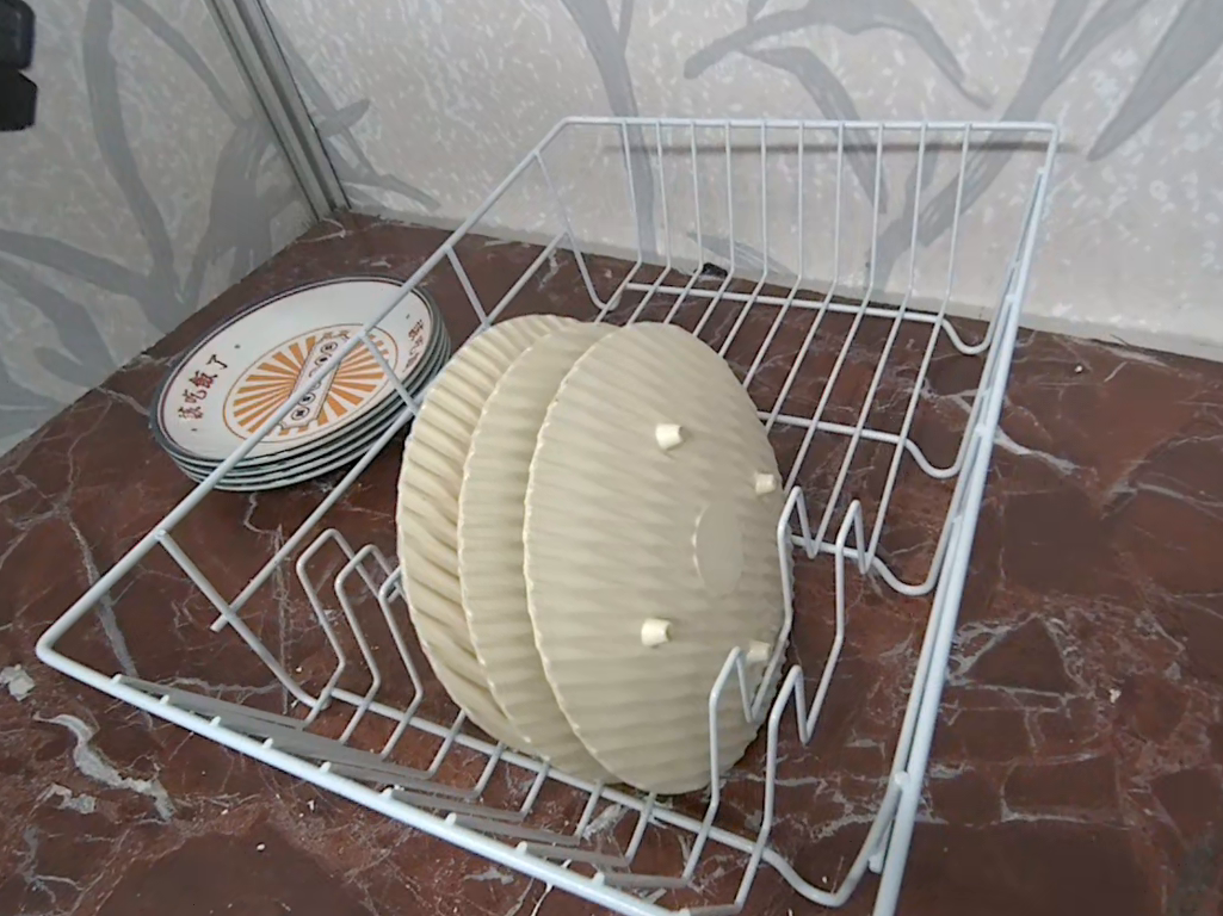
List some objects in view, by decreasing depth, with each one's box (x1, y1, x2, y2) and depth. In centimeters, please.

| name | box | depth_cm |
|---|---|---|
| white patterned plate | [153, 279, 439, 465] | 58.9 |
| beige ribbed plate | [524, 324, 785, 793] | 30.6 |
| beige ribbed plate | [396, 316, 577, 741] | 29.6 |
| beige ribbed plate | [457, 322, 614, 781] | 27.8 |

